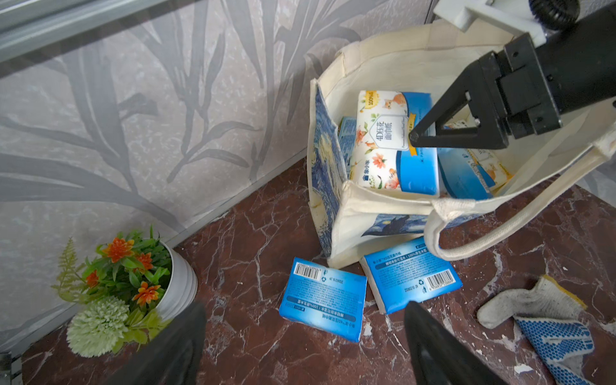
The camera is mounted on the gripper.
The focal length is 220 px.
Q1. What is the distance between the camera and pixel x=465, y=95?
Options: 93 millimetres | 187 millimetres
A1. 187 millimetres

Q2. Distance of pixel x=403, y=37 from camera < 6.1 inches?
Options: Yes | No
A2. No

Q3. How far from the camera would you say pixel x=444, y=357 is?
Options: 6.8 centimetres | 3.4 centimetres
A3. 6.8 centimetres

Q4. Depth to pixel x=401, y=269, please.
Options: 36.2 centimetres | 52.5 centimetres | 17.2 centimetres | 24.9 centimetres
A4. 36.2 centimetres

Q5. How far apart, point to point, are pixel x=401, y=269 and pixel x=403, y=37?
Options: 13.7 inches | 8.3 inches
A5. 13.7 inches

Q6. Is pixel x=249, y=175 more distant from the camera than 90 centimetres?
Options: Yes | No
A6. No

